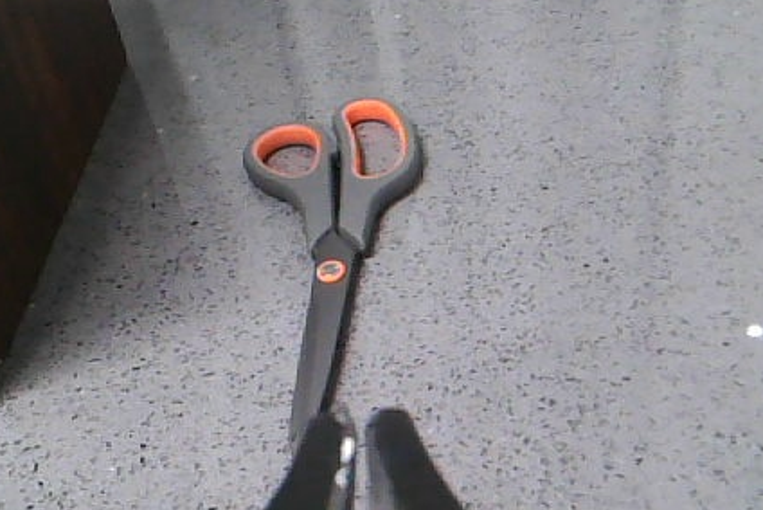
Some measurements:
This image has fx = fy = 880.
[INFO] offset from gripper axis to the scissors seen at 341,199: 0.004 m left, 0.043 m down
